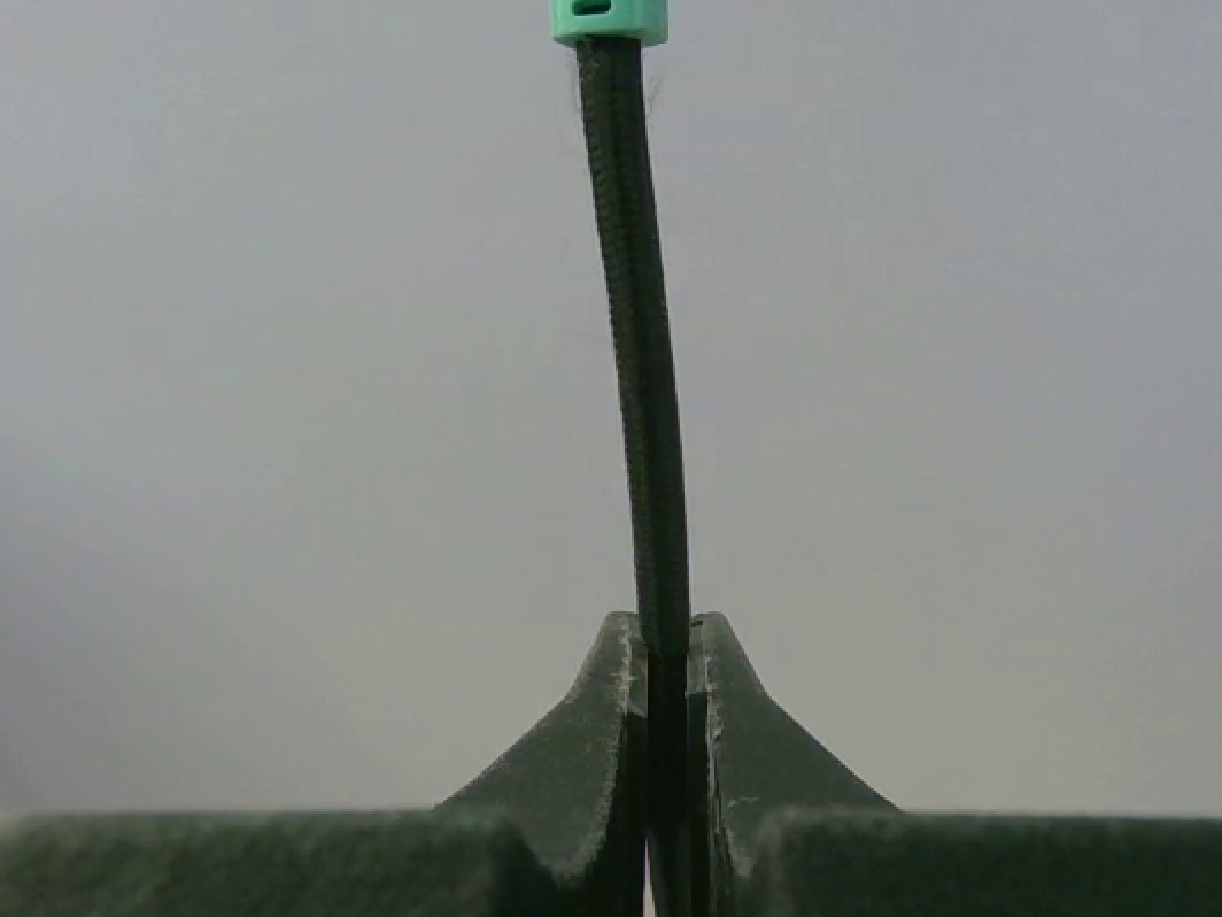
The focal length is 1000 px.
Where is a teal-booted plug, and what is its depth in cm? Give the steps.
Location: (602, 5)
Edge pixels: (552, 10), (667, 10)
Span in the image = 667 - 552 = 115 px
Physical span ≈ 1.2 cm
Distance from the camera = focal length · physical span / span in the image = 1000 · 1.2 / 115 = 10.4 cm
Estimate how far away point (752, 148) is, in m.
0.579
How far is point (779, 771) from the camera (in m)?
0.086
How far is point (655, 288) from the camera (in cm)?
11.2
